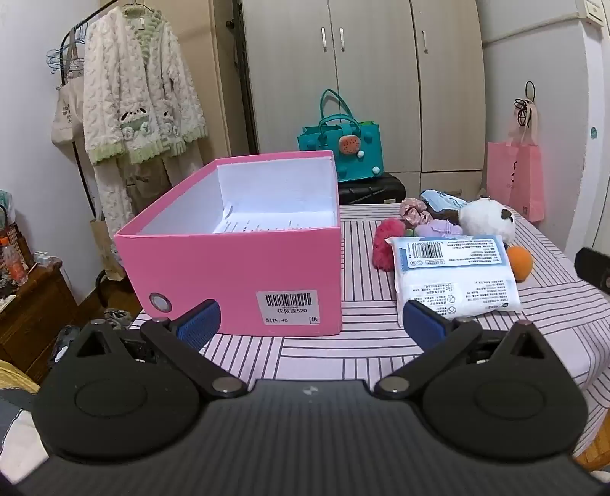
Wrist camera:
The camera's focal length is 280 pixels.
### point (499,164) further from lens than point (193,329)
Yep

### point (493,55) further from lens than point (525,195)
Yep

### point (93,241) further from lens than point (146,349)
Yep

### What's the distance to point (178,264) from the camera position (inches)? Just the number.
8.7

